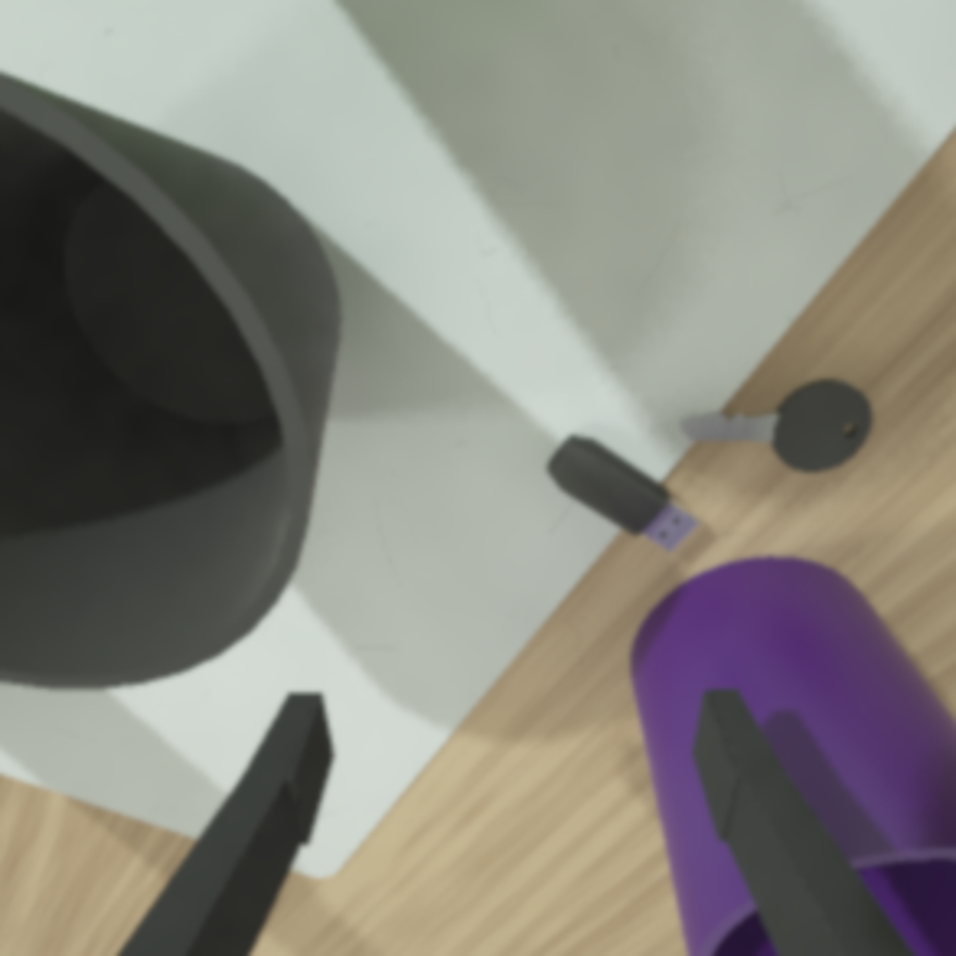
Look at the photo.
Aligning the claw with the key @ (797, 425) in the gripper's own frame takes 7.3 cm to the right and 2.9 cm up.
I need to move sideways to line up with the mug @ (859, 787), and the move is 6.7 cm to the right.
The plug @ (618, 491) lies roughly 7.3 cm from the fingertips.
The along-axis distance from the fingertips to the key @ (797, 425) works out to 7.2 cm.
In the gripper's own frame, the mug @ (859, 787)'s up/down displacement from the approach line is 1.7 cm down.
